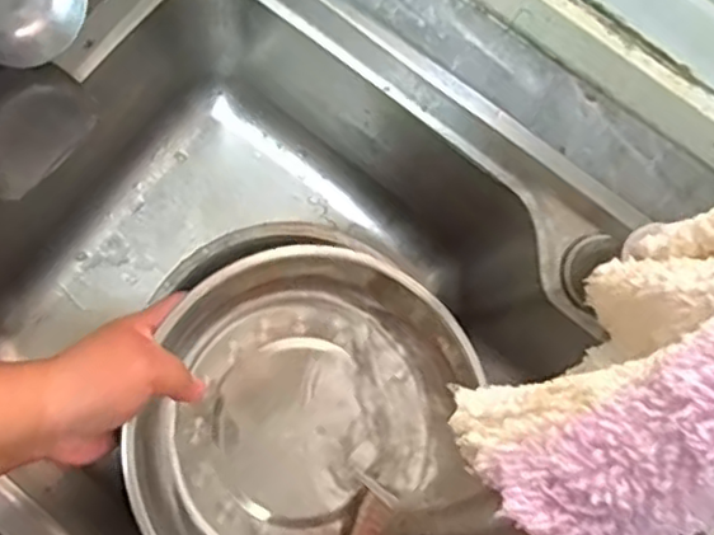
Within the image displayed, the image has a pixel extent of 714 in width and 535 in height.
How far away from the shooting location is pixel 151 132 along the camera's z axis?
704mm

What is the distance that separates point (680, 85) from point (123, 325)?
0.376 meters

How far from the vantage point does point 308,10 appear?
1.852 ft

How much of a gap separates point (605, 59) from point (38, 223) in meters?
0.446

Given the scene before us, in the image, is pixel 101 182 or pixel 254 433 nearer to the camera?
pixel 254 433

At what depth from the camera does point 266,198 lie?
737 mm

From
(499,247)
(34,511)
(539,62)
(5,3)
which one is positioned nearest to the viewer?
(5,3)

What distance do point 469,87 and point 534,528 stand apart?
1.361ft

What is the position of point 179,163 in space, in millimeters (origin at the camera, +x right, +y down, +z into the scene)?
(-162, -95, 721)

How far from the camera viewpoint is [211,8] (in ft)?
1.943

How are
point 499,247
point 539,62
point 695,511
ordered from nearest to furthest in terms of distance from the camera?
1. point 695,511
2. point 539,62
3. point 499,247

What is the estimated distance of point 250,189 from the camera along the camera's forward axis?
73.6cm

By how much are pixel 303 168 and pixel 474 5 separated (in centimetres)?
23.4

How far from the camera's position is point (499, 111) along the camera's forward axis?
22.64 inches

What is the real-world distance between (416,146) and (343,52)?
97 millimetres

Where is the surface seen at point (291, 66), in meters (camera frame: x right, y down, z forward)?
(-0.060, -0.185, 0.733)

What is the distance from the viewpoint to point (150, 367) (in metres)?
0.407

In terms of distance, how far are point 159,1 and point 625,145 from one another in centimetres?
34.0

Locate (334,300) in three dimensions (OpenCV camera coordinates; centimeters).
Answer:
(-1.4, 2.0, 49.5)

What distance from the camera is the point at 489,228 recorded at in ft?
2.073

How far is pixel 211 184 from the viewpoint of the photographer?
72.7 centimetres

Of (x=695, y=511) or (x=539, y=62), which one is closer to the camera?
(x=695, y=511)

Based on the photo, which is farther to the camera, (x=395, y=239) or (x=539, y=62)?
(x=395, y=239)
